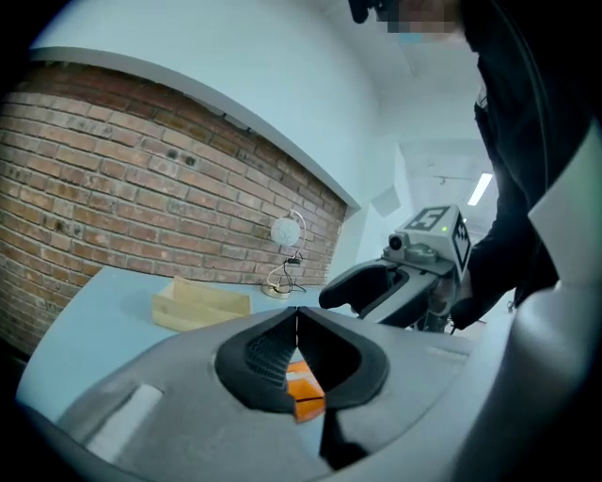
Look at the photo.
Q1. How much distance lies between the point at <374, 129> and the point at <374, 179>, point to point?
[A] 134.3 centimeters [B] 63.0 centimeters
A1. [B] 63.0 centimeters

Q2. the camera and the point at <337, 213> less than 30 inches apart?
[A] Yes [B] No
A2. [B] No

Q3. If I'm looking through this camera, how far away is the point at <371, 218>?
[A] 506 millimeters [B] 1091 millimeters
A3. [B] 1091 millimeters

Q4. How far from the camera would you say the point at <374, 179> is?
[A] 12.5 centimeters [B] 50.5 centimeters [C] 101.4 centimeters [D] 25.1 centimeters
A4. [C] 101.4 centimeters

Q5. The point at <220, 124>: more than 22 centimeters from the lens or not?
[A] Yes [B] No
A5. [A] Yes

